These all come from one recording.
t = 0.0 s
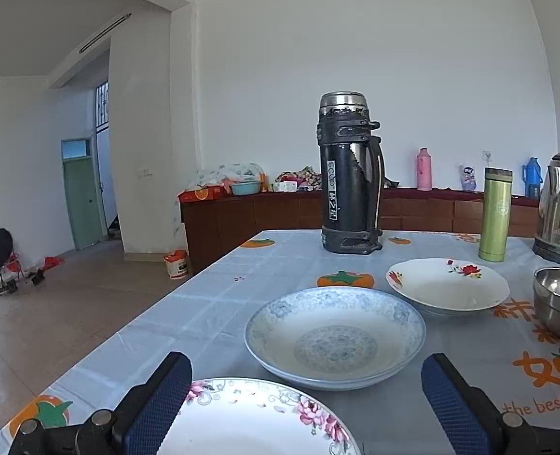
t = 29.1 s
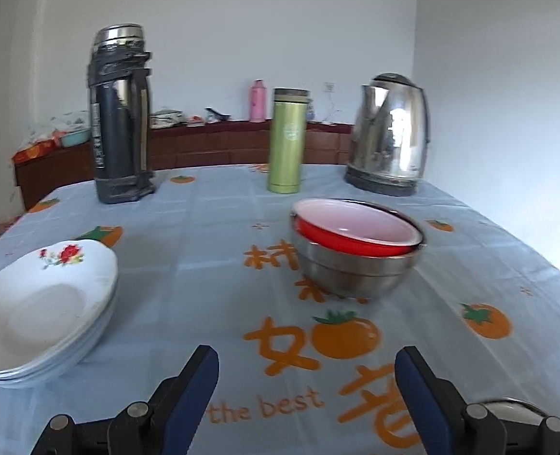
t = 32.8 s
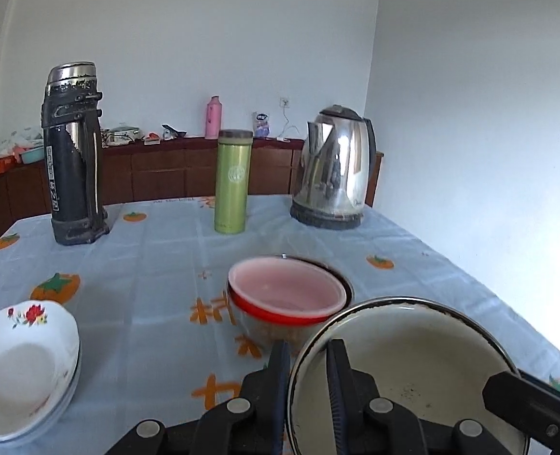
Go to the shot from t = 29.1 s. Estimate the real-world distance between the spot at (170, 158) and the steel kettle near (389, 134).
The distance separating the spot at (170, 158) and the steel kettle near (389, 134) is roughly 1.885 metres.
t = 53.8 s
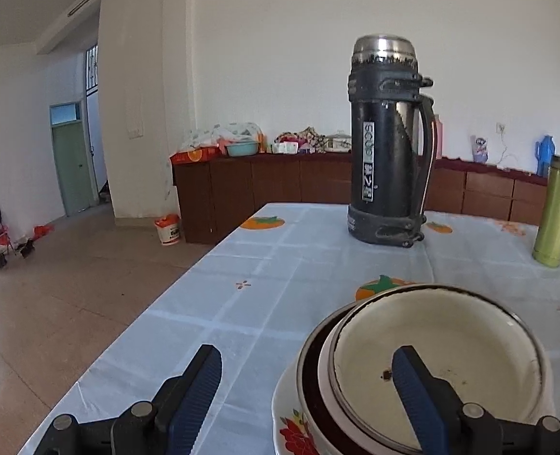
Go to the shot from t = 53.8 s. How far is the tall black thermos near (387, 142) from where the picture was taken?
The tall black thermos near (387, 142) lies at roughly 0.396 metres from the camera.
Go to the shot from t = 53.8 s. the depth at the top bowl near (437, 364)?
The top bowl near (437, 364) sits 0.136 metres from the camera.
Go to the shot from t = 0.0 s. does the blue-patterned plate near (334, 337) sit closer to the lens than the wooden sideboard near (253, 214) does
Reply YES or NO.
YES
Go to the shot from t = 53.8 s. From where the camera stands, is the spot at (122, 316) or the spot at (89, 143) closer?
When the spot at (122, 316) and the spot at (89, 143) are compared by distance to the camera, the closer is the spot at (122, 316).
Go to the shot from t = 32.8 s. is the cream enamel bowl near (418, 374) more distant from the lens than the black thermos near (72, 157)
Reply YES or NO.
NO
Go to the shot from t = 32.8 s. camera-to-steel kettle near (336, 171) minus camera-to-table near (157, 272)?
Compared with the table near (157, 272), the steel kettle near (336, 171) is farther from the lens by 0.183 metres.
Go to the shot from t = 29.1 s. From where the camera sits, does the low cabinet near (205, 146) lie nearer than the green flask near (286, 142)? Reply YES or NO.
NO
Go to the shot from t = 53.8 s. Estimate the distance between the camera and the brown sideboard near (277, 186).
Relative to the camera, the brown sideboard near (277, 186) sits at a depth of 2.308 metres.
